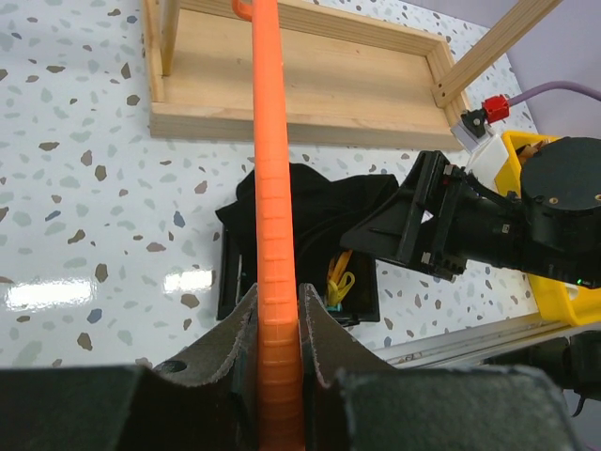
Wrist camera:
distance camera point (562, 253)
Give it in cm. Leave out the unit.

26.2

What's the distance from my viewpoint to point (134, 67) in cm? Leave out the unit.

48.9

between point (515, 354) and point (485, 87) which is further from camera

point (485, 87)

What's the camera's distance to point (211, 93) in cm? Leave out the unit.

51.9

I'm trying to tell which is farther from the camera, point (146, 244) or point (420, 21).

point (420, 21)

